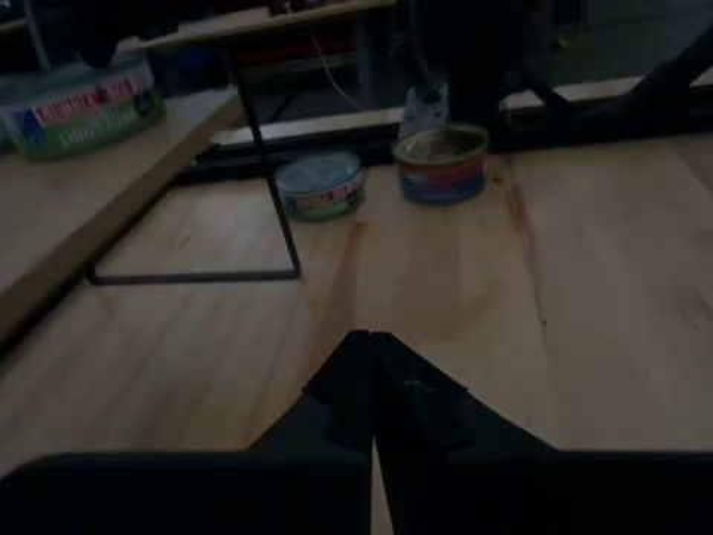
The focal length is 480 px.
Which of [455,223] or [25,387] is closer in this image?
[25,387]

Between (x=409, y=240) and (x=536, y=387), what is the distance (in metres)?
0.170

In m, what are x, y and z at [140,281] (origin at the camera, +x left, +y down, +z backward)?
(0.189, 0.012, -0.412)

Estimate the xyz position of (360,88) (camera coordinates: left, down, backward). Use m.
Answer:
(-0.020, -1.145, -3.087)

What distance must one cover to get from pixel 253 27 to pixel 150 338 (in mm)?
2435

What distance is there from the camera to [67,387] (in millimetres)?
316

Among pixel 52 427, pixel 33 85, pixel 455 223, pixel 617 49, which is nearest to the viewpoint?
pixel 33 85

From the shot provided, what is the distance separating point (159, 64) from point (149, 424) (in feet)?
10.415

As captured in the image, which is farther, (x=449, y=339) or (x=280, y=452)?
(x=449, y=339)

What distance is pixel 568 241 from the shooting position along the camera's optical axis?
0.355 m

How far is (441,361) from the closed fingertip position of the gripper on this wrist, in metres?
0.182

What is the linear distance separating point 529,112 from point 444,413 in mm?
512

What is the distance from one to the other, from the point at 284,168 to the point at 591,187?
0.278 m

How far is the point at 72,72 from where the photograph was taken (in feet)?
0.853

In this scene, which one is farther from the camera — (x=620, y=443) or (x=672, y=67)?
(x=672, y=67)

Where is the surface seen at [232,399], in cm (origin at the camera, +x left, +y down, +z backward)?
(7.5, 7.9, -28.5)

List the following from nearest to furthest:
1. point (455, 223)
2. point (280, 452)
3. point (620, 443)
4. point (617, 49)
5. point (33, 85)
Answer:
point (280, 452) → point (620, 443) → point (33, 85) → point (455, 223) → point (617, 49)

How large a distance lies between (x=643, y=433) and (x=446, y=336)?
0.112 metres

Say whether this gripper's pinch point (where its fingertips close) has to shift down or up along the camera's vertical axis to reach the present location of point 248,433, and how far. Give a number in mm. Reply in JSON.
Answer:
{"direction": "down", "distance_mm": 71}

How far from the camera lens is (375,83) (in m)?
2.988

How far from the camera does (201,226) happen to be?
18.95 inches

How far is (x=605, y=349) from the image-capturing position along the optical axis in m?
0.269

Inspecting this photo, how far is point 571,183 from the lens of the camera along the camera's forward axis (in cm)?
42.3

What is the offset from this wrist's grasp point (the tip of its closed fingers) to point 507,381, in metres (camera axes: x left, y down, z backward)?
(-0.076, 0.041, -0.153)

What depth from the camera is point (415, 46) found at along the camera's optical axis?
46.3 centimetres

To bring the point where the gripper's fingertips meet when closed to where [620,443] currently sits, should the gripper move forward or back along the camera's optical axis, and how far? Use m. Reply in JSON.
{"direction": "forward", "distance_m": 0.113}

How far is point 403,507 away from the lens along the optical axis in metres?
0.080
